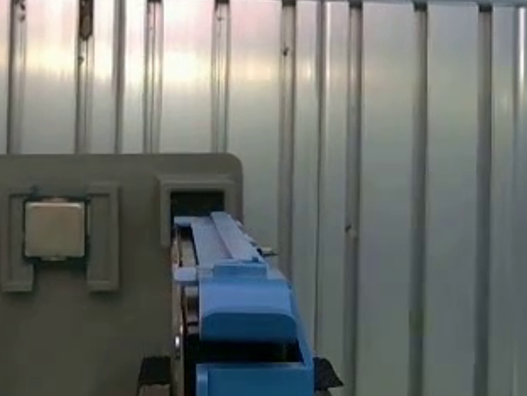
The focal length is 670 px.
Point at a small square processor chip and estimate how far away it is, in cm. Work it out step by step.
Pixel: (53, 227)
Opposite edges: (54, 198), (54, 261)
Apparent size = 261 − 198 = 63 px
Actual size ≈ 3.4 cm
Depth = focal length × actual size ÷ apparent size = 670 × 3.4 ÷ 63 = 36.2 cm
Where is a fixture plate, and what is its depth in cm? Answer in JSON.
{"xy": [75, 364], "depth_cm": 37.9}
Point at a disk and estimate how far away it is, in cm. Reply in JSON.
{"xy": [242, 383], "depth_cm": 12.0}
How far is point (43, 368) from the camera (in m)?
0.379
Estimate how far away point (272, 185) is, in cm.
39.4
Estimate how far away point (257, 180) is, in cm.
39.4
